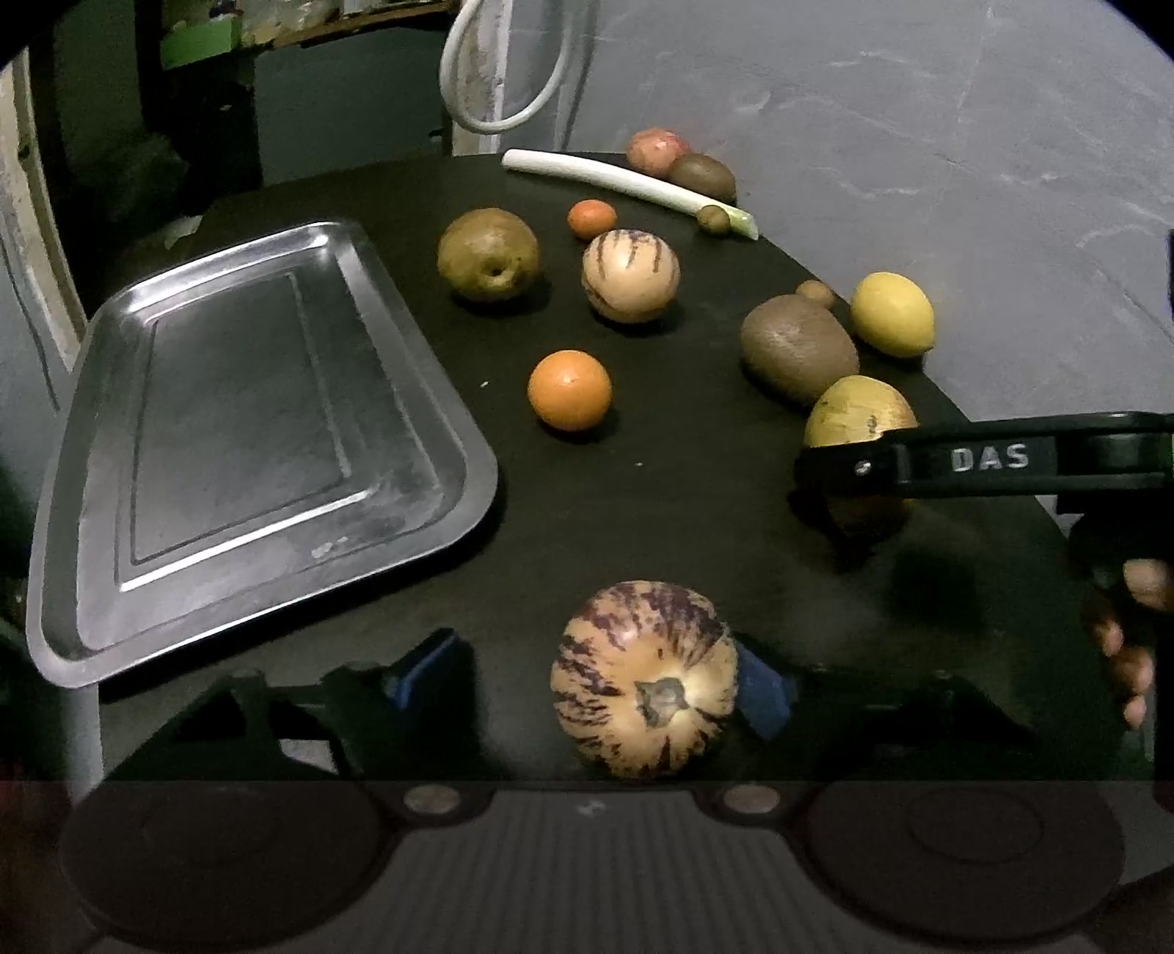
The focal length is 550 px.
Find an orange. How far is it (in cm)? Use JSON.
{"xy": [569, 389], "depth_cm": 21.4}
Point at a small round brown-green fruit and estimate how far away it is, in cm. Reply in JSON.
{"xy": [486, 256], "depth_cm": 25.5}
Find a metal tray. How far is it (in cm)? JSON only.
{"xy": [266, 439], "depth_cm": 21.4}
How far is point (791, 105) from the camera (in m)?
0.343
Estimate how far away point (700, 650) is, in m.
0.130
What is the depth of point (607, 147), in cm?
60.9
